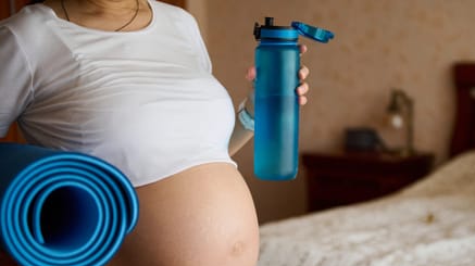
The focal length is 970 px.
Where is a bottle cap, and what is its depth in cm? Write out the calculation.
Location: (313, 32)
Edge pixels: (291, 24), (330, 38)
Span in the image = √((330 - 291)² + (38 - 24)²) = 41 px
Actual span ≈ 6.3 cm
Distance = focal length · actual span / span in the image = 970 · 6.3 / 41 = 149.0 cm
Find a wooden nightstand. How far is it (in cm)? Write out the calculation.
Location: (359, 176)
Edge pixels: (307, 181), (432, 166)
Span in the image = √((432 - 307)² + (181 - 166)²) = 126 px
Actual span ≈ 53.2 cm
Distance = focal length · actual span / span in the image = 970 · 53.2 / 126 = 409.6 cm
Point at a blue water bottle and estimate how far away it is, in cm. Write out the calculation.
Location: (278, 96)
Edge pixels: (272, 178), (285, 26)
Span in the image = √((285 - 272)² + (178 - 26)²) = 153 px
Actual span ≈ 22.9 cm
Distance = focal length · actual span / span in the image = 970 · 22.9 / 153 = 145.2 cm
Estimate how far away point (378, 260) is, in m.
2.330
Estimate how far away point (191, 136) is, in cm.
141.3
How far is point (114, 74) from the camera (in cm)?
137.9
